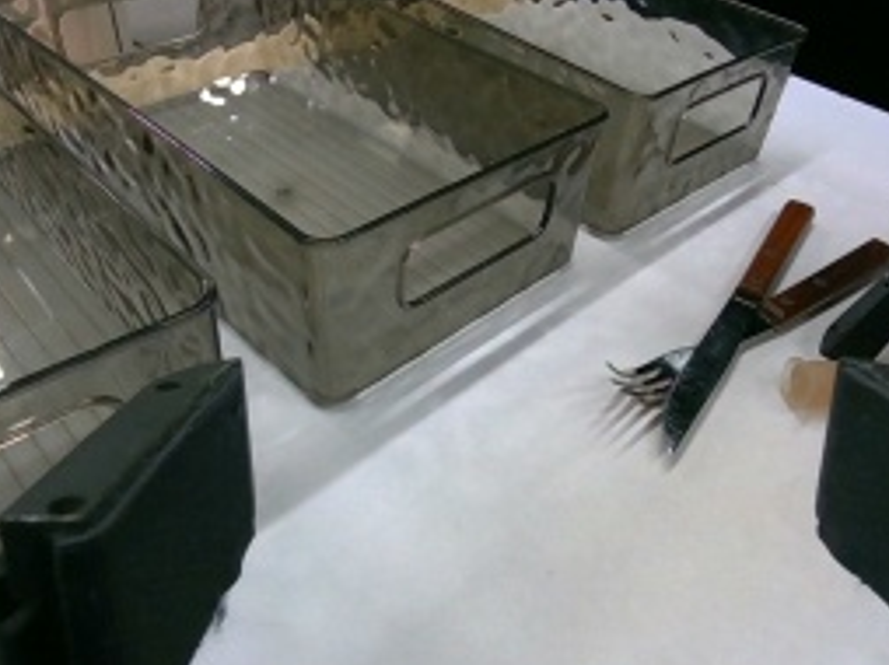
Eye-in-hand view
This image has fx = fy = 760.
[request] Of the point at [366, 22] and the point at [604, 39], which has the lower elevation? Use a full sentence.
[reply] The one that's lower is the point at [604, 39].
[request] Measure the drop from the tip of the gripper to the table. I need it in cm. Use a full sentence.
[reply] The fingertips are 13.1 centimeters off the table.
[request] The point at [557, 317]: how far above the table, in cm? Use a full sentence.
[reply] Measured up from the table, the point at [557, 317] is at 0.0 centimeters.
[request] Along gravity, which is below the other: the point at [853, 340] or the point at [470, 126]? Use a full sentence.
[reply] The one that's lower is the point at [853, 340].
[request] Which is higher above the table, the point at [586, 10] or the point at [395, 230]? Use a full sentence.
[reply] The one that's higher is the point at [395, 230].
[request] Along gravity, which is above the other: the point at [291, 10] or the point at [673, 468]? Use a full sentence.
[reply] The one that's higher is the point at [291, 10].
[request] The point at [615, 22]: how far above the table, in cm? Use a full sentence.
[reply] Measured up from the table, the point at [615, 22] is at 4.2 centimeters.
